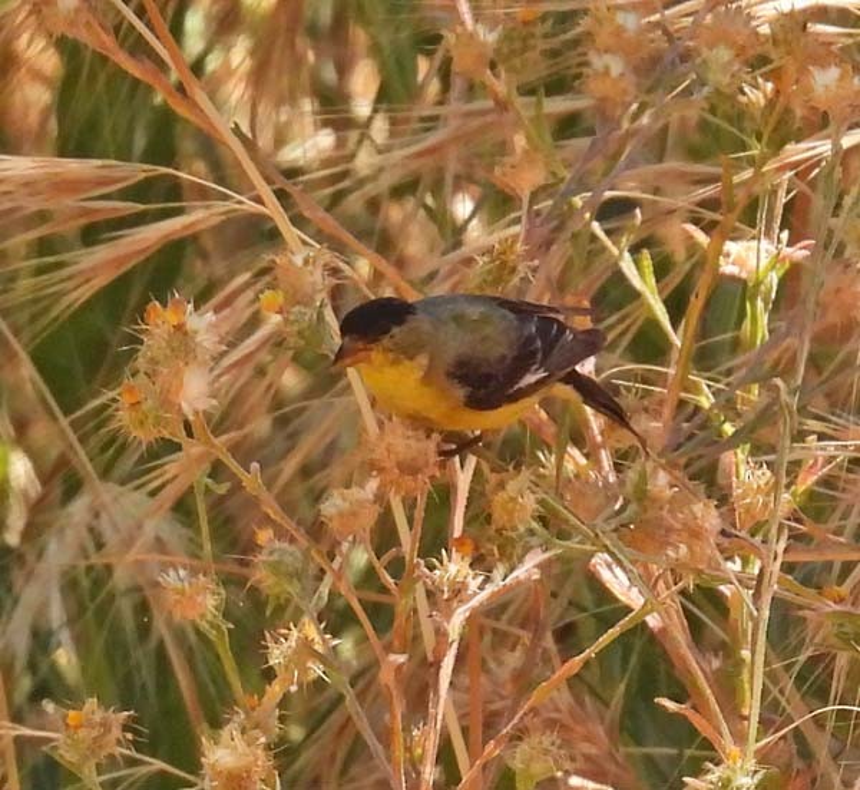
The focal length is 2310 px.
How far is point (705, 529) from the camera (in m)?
0.65
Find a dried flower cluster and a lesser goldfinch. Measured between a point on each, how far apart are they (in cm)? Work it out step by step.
Dried flower cluster: at (169, 370), depth ≈ 64.2 cm
Lesser goldfinch: at (469, 360), depth ≈ 79.7 cm
Offset in the image plane ≈ 8.6 cm
Depth offset = 79.7 - 64.2 = 15.5 cm
Total distance = sqrt(offset in the image plane^2 + depth offset^2) = sqrt(8.6^2 + 15.5^2) = 17.7 cm
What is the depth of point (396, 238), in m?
0.96
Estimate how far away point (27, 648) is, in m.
0.94
